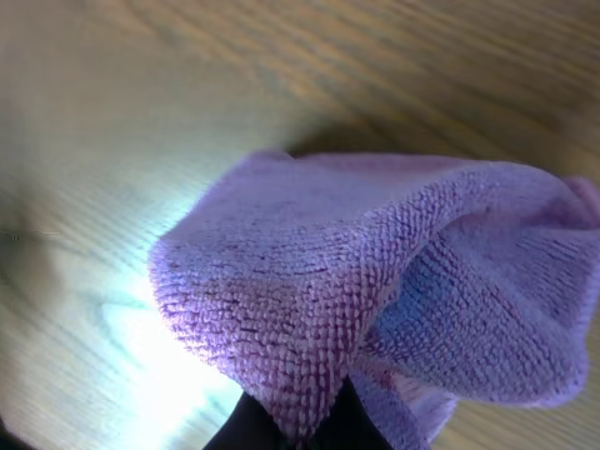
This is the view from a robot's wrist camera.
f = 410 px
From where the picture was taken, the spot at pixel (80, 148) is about 32.2 centimetres away.
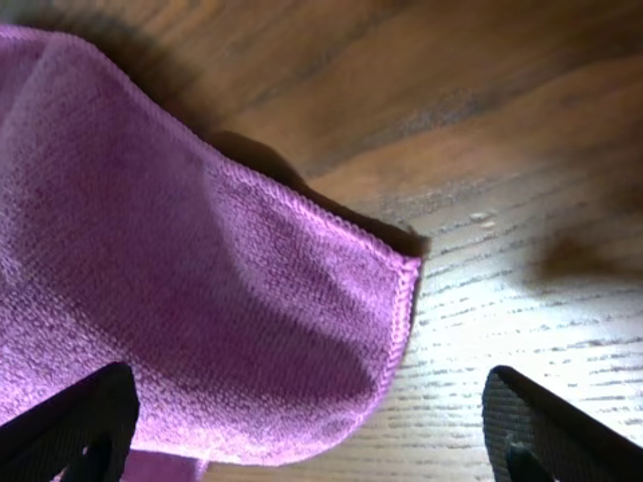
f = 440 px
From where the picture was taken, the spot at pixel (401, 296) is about 12.1 centimetres away.
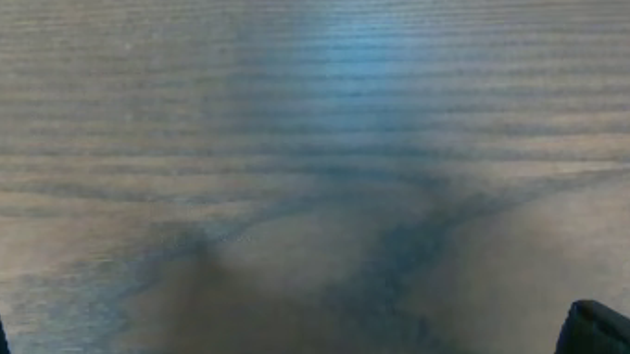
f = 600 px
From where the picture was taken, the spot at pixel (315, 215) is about 20.2 centimetres away.
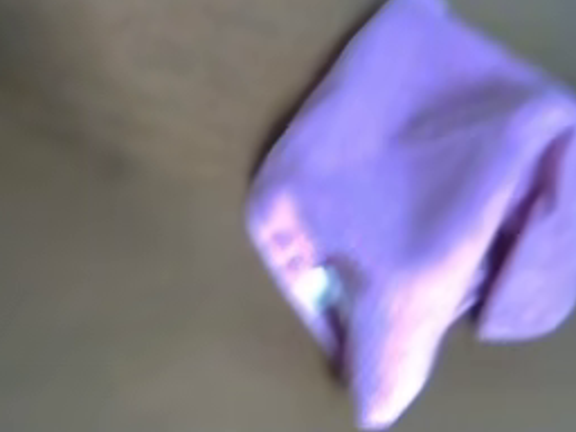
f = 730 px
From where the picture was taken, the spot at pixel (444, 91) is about 41.1 centimetres away.
